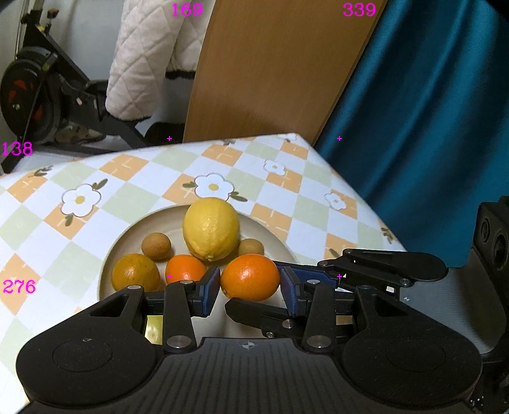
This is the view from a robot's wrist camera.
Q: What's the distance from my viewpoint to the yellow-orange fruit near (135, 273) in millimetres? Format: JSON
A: {"estimate_mm": 169}
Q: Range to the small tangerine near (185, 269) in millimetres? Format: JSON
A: {"estimate_mm": 185}
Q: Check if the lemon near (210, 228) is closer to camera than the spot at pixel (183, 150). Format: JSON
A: {"estimate": true}
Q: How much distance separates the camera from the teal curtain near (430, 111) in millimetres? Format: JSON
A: {"estimate_mm": 334}
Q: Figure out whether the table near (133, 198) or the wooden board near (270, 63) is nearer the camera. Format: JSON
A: {"estimate": "table"}
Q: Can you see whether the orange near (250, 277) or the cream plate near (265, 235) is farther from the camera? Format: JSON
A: {"estimate": "cream plate"}
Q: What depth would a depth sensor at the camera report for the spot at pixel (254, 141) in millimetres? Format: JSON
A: {"estimate_mm": 440}
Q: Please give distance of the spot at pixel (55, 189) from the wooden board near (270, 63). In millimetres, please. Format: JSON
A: {"estimate_mm": 438}
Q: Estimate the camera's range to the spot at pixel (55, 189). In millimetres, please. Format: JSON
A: {"estimate_mm": 235}
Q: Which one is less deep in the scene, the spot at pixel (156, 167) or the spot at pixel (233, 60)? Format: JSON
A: {"estimate": "spot at pixel (156, 167)"}
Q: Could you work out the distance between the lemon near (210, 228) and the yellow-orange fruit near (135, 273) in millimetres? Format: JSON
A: {"estimate_mm": 77}
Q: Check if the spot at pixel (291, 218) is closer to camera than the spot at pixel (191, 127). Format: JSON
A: {"estimate": true}
